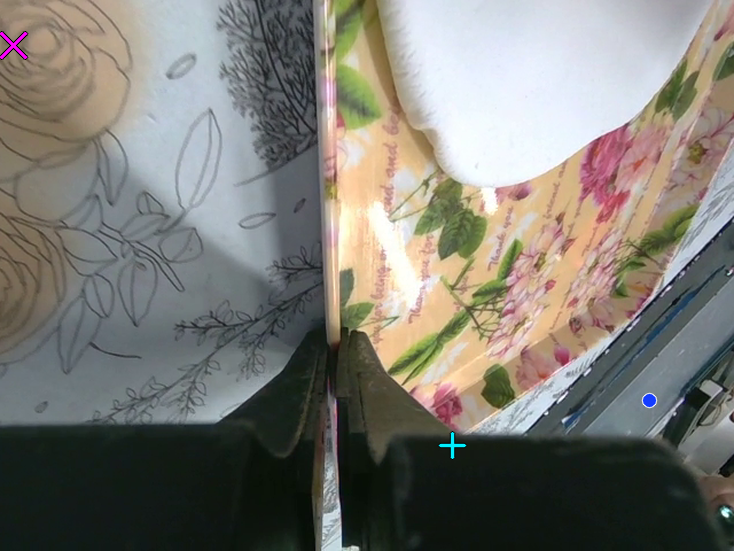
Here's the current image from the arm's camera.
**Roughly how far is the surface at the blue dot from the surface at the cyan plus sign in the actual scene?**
63.7 centimeters

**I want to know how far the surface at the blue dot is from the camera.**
57.1 centimeters

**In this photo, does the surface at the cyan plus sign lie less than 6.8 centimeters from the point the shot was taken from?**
yep

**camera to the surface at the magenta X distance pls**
6.9 centimeters

